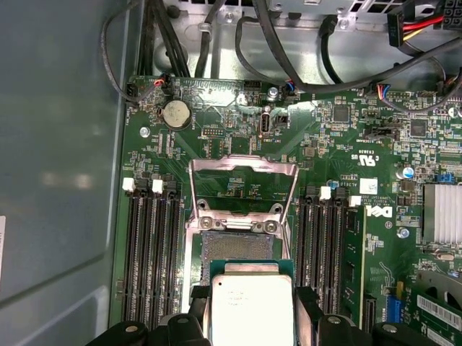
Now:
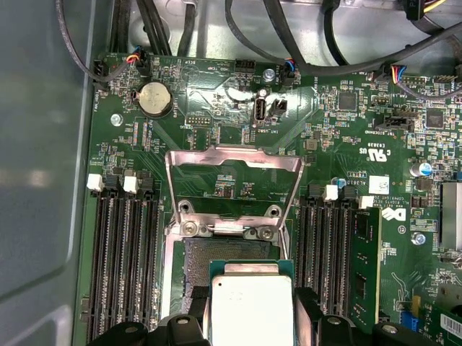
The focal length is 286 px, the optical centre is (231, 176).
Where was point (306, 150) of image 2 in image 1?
[305, 156]
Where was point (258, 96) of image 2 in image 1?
[263, 112]
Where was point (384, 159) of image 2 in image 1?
[373, 164]
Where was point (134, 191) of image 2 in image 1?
[160, 192]
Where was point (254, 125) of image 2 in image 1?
[260, 136]
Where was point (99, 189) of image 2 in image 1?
[132, 190]
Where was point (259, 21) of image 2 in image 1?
[264, 45]
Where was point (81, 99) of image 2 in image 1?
[116, 115]
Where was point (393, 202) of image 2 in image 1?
[381, 201]
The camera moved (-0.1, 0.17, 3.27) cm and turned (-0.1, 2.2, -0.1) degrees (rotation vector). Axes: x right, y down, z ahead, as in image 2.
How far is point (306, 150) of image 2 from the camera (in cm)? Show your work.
In image 1: (305, 156)
Lens distortion: small
Without the rotation = (305, 156) rotated by (0.1, -2.2, 0.1) degrees = (293, 156)
Parallax in x = 293 - 306 = -13 px
Pixels from centre = 293 - 231 = 62 px
Depth = (focal length × move right - pixels from centre × move ahead) / parallax = (286 × (-0.1) - 62 × 3.27) / (-13) = (-28.6 - 202.74) / (-13) = -231.34 / (-13) = 17.8 cm
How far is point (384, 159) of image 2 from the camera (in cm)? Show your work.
In image 1: (373, 164)
Lens distortion: small
Without the rotation = (373, 164) rotated by (0.1, -2.2, 0.1) degrees = (360, 164)
Parallax in x = 360 - 384 = -24 px
Pixels from centre = 360 - 231 = 129 px
Depth = (focal length × move right - pixels from centre × move ahead) / parallax = (286 × (-0.1) - 129 × 3.27) / (-24) = (-28.6 - 421.83) / (-24) = -450.43 / (-24) = 18.8 cm
